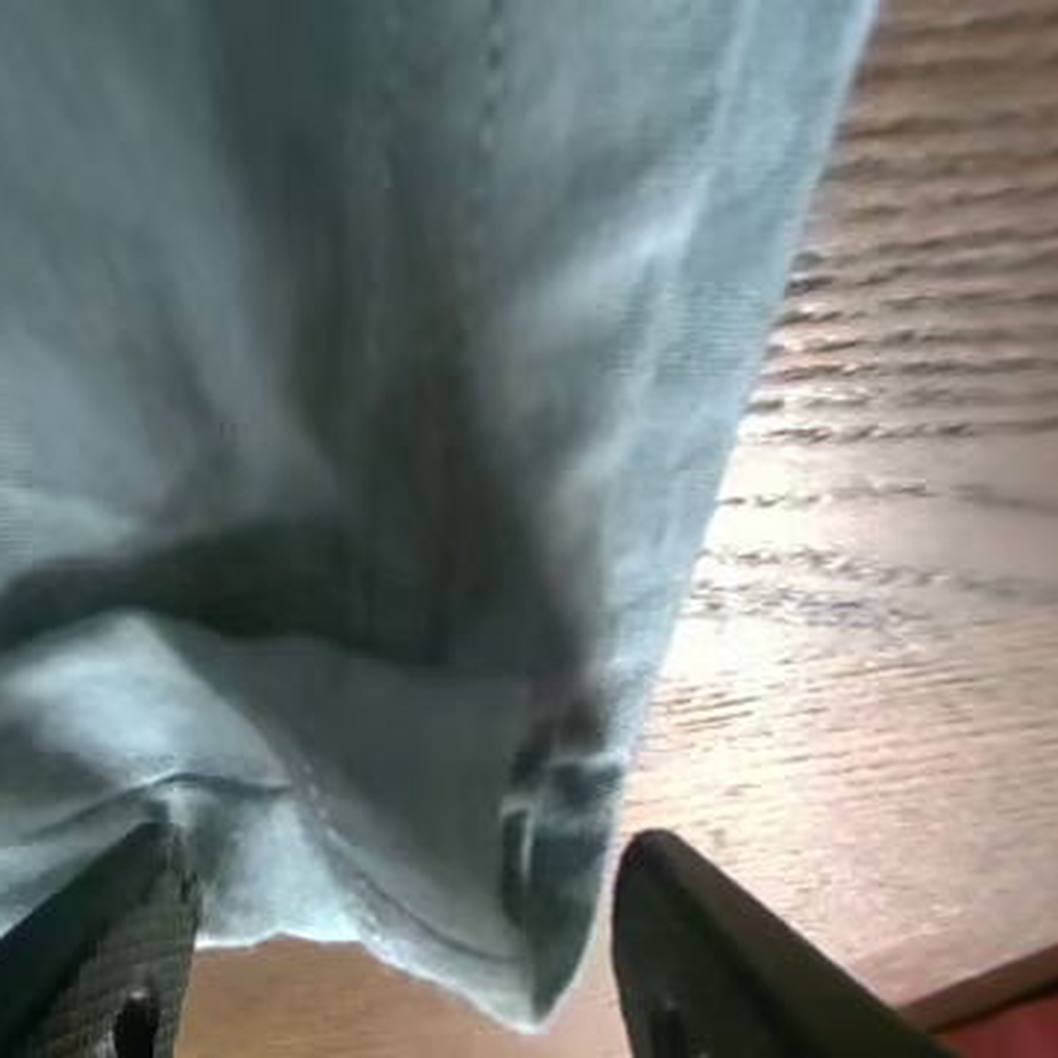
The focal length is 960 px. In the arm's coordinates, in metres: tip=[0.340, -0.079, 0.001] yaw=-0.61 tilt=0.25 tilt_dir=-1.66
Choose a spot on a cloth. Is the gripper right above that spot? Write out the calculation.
Cloth: pixel (110, 365)
Where the gripper would land: (397, 876)
Offset right in the image ≈ -0.020 m
Offset up in the image ≈ 0.054 m
Image right, in the arm's axes = (cos(yaw), sin(yaw)) = (cos(-0.61), sin(-0.61)) = (0.820, -0.573)
Image up, in the arm's axes = (-sin(yaw), cos(yaw)) = (0.573, 0.820)
Move = offset right × image right + offset up × image up = -0.020 × (0.820, -0.573) + 0.054 × (0.573, 0.820) = (0.015, 0.056) m
Target = tip + move = (0.340, -0.079) + (0.015, 0.056) = (0.355, -0.023) m
Distance to move = √(0.015² + 0.056²) = 0.058 m
Lined up (within 0.02 m)? 0.058 ≥ 0.02, so no
